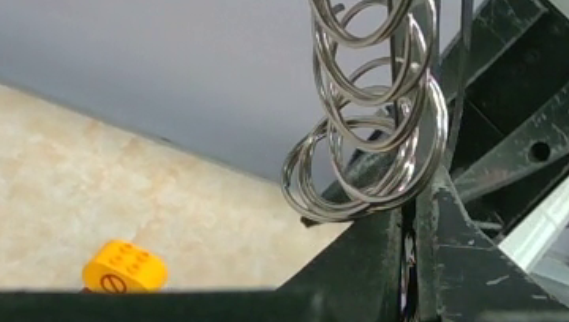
The distance from the camera to point (135, 190) comes out to 804 mm.
The z-distance from the camera to point (388, 218) is 110 mm.
The scene depth at point (500, 22) is 253 mm.
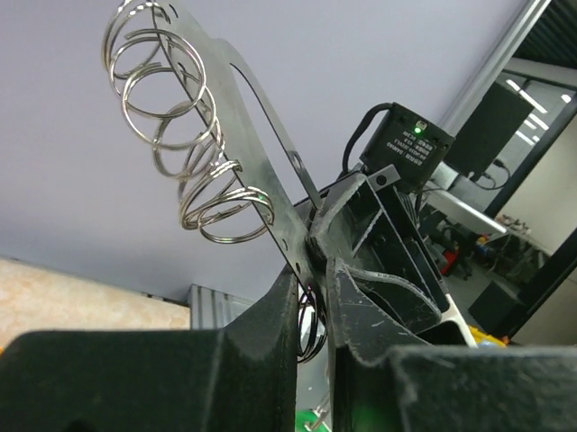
The distance from the camera to point (260, 67) comes out to 634 mm.
The z-distance from the camera to point (71, 167) is 651 mm.
The scene depth at point (386, 29) is 644 mm.
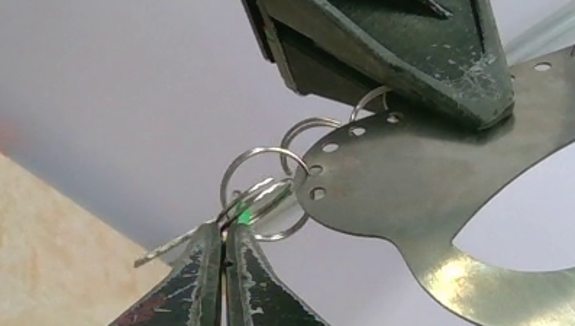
The distance from the camera to point (493, 218) comes out to 849 mm.
The z-distance from the camera to point (48, 67) is 757 mm.
The scene depth at point (200, 94) is 852 mm.
